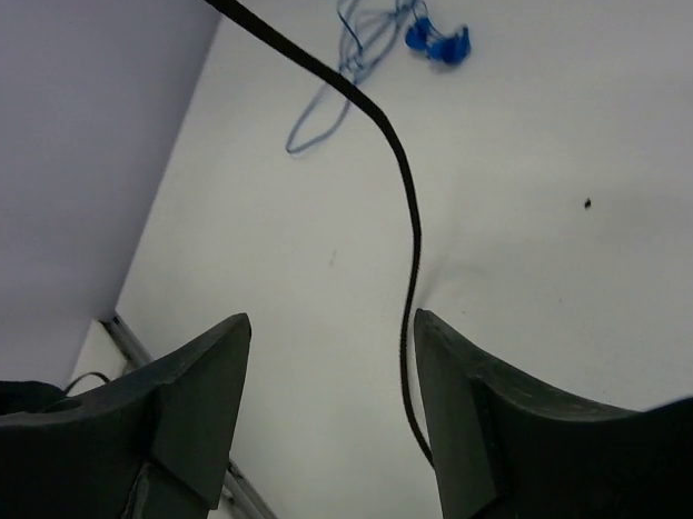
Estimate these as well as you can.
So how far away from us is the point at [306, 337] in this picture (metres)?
Roughly 0.335 m.

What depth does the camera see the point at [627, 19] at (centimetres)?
Roughly 22.4 cm.

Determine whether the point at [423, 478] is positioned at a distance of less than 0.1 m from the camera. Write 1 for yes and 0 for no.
0

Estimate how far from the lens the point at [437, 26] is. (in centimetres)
Roughly 32.3 cm.

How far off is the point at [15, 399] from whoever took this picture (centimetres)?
Roughly 39.6 cm.

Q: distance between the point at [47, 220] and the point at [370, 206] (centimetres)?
Roughly 54.2 cm.

